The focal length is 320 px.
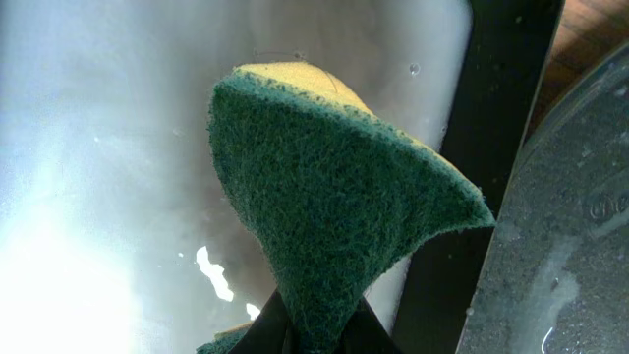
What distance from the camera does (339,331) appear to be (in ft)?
0.219

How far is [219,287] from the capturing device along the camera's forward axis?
136 millimetres

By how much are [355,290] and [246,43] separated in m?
0.100

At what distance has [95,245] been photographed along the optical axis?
0.412 feet

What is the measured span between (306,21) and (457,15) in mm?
64

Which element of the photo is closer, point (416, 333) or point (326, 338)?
point (326, 338)

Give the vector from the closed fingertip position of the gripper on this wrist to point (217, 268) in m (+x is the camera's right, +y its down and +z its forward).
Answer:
(-0.041, 0.005, 0.040)

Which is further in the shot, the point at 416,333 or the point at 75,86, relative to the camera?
the point at 416,333

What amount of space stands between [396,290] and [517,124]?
0.284ft

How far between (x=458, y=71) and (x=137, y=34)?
0.128m

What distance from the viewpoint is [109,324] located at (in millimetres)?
131

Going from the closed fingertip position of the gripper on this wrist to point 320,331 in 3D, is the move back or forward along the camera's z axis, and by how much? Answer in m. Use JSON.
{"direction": "back", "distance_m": 0.029}

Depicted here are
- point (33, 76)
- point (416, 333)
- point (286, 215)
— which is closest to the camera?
point (286, 215)

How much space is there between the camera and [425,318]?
132 millimetres

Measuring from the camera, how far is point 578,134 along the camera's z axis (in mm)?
153

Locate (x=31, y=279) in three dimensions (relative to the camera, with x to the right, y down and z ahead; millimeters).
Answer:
(-111, 40, 123)

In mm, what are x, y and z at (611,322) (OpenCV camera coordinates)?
(164, 80, 176)

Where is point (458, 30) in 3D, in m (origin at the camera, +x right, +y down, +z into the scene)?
(0.060, -0.062, 0.134)

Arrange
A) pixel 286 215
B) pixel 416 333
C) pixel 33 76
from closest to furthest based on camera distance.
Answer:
pixel 286 215 < pixel 33 76 < pixel 416 333

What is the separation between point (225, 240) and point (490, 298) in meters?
0.134

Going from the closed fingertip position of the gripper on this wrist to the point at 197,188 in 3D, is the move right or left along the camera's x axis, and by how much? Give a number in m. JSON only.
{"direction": "left", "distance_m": 0.047}

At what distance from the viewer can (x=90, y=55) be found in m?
0.114

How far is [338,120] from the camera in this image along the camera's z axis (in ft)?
0.196

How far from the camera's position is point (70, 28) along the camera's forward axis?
0.367 feet

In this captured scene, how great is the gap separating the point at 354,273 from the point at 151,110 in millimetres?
101

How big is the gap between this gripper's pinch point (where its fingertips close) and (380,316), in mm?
69
